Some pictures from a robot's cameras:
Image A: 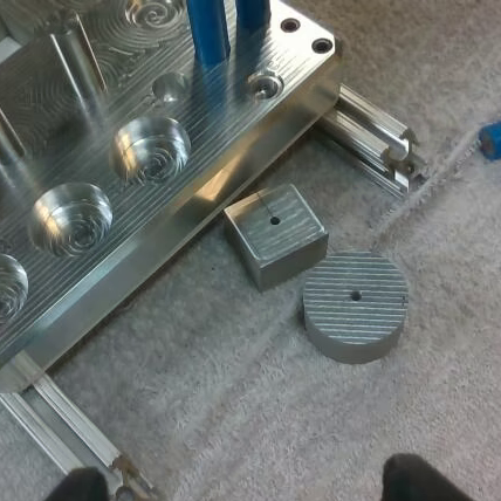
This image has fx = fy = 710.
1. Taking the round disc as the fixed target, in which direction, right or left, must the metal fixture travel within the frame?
right
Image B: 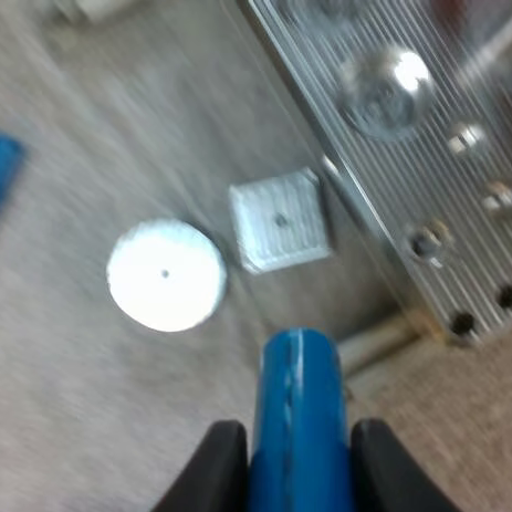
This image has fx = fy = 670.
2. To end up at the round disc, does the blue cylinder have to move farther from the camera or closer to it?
farther
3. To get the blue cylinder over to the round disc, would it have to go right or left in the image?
left
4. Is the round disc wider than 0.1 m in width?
no
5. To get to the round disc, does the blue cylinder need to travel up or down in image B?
up
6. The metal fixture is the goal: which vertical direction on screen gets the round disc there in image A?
up
